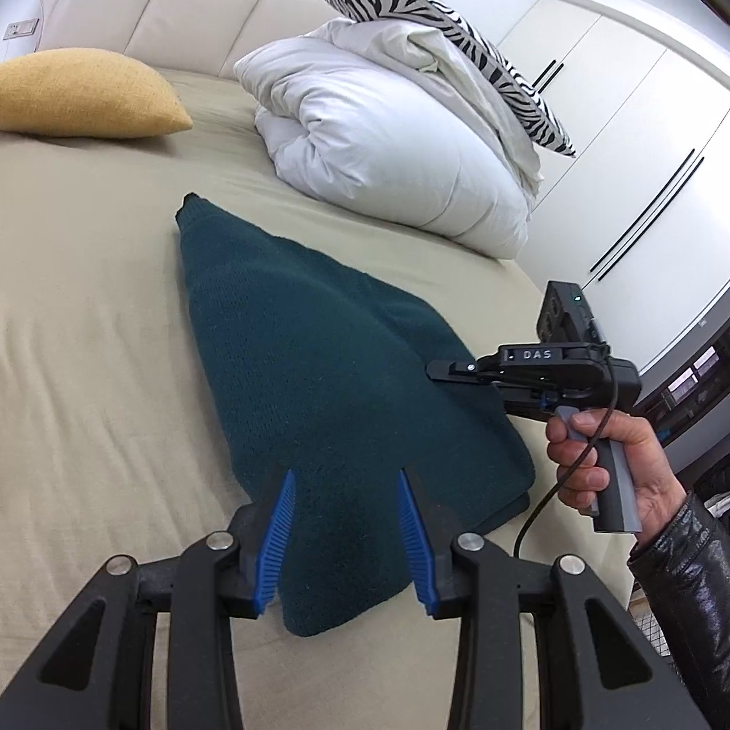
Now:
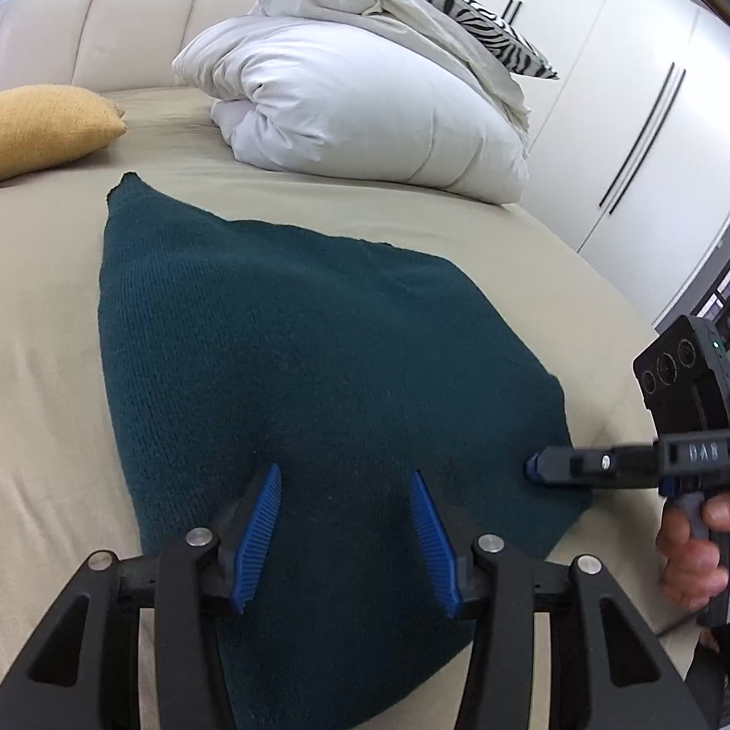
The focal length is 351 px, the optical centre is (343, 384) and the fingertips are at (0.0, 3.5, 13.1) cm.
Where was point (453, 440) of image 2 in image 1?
[430, 444]
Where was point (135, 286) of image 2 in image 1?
[223, 283]
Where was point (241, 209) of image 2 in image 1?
[284, 230]
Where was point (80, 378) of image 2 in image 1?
[162, 346]
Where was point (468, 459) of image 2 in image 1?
[439, 458]
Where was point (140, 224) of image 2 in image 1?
[216, 236]
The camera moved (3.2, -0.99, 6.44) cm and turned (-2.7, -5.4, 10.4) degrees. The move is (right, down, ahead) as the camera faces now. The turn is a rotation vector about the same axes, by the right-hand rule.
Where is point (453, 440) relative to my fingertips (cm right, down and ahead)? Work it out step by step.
Match in image 1: (430, 444)
Lens distortion: small
Without the rotation = (430, 444) rotated by (2.7, 5.4, -10.4) degrees = (474, 409)
Shift in y = 409 - 440 = -31 px
Pixels from centre = 409 - 384 = 25 px
Depth = (focal length * move down - pixels from centre * move ahead) / shift = (351 * (-0.99) - 25 * 6.44) / (-31) = (-347.49 - 161) / (-31) = -508.49 / (-31) = 16.4 cm
Right of the camera: about 5.3 cm
Down from the camera: about 2.8 cm
Offset = (right, down, depth) - fingertips = (5.3, 2.8, 16.4) - (0.0, 3.5, 13.1) = (5.3, -0.7, 3.3) cm
Is that point where the fingertips would close? no
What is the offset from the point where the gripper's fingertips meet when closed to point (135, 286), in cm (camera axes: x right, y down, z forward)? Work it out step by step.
Match in image 1: (223, 283)
Lens distortion: too large to triangulate
Depth: about 13.8 cm
Right of the camera: about -9.7 cm
Down from the camera: about -4.6 cm
Offset = (right, down, depth) - fingertips = (-9.7, -4.6, 13.8) - (0.0, 3.5, 13.1) = (-9.7, -8.1, 0.7) cm
Is that point where the fingertips would close? no
